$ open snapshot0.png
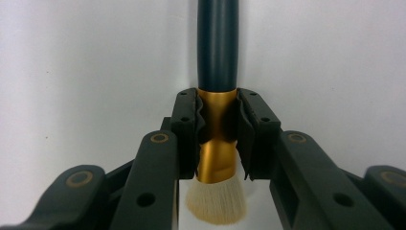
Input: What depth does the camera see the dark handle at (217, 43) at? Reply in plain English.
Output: The dark handle at (217, 43) sits 0.079m from the camera.
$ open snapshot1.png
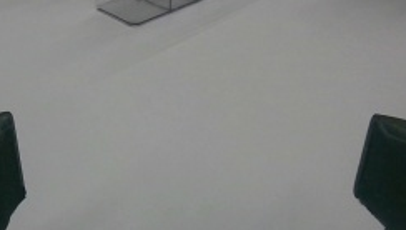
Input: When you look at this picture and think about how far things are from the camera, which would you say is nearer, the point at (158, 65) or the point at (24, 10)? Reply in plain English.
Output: Measured from the camera, the closer of the point at (158, 65) and the point at (24, 10) is the point at (158, 65).
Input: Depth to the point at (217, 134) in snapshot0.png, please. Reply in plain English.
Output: The distance from the camera to the point at (217, 134) in snapshot0.png comes out to 0.093m.
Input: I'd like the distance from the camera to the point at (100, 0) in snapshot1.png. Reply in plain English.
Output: In camera coordinates, the point at (100, 0) in snapshot1.png has a depth of 0.329m.
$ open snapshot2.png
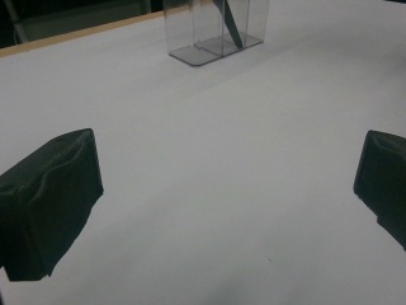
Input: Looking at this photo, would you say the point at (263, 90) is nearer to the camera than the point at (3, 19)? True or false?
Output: True.
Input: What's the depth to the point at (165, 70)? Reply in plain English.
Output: The camera is separated from the point at (165, 70) by 0.327m.
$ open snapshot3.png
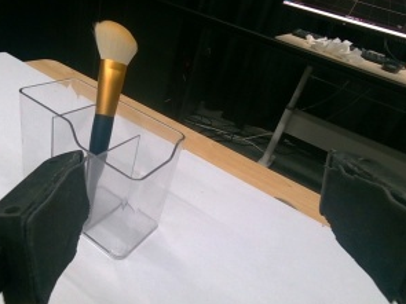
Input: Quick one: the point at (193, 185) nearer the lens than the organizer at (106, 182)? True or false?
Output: False.
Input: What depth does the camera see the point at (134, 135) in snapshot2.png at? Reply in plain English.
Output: The point at (134, 135) in snapshot2.png sits 0.232m from the camera.
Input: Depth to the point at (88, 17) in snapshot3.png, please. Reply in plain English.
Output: The camera is separated from the point at (88, 17) in snapshot3.png by 1.313m.
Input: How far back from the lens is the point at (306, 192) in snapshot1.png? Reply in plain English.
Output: From the look of it, the point at (306, 192) in snapshot1.png is 0.180m from the camera.
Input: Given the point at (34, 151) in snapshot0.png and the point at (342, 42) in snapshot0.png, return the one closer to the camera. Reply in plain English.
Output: Between the point at (34, 151) in snapshot0.png and the point at (342, 42) in snapshot0.png, the one more in the foreground is the point at (342, 42) in snapshot0.png.
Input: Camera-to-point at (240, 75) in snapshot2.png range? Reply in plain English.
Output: The camera is separated from the point at (240, 75) in snapshot2.png by 0.312m.
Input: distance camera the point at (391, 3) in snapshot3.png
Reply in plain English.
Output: In camera coordinates, the point at (391, 3) in snapshot3.png has a depth of 1.300m.
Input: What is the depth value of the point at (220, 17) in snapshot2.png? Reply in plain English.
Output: From the lens, the point at (220, 17) in snapshot2.png is about 0.313m away.
